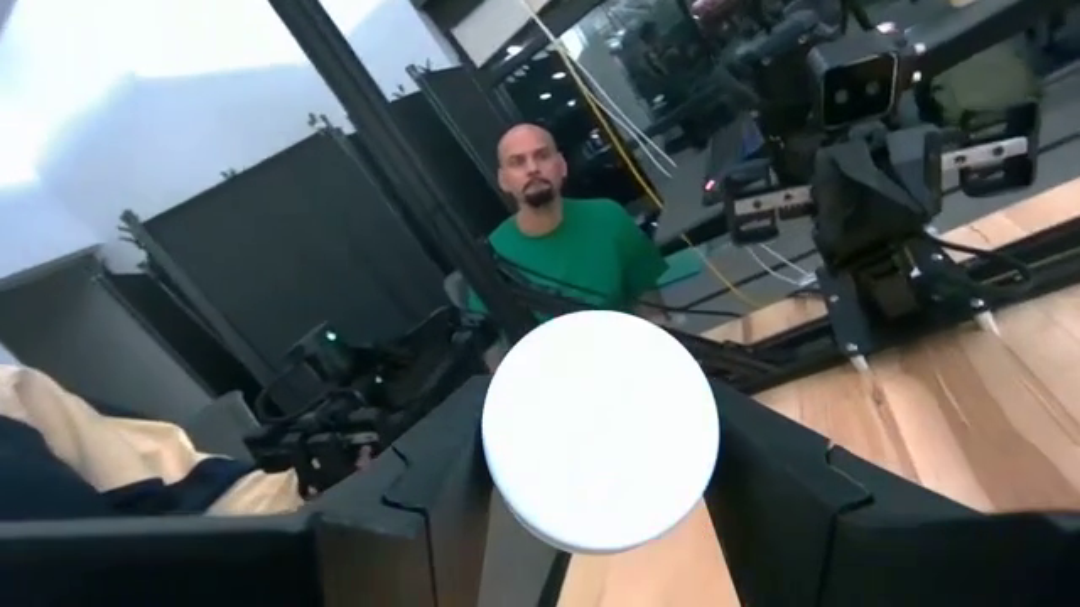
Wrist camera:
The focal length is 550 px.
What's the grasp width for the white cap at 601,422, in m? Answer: 0.035
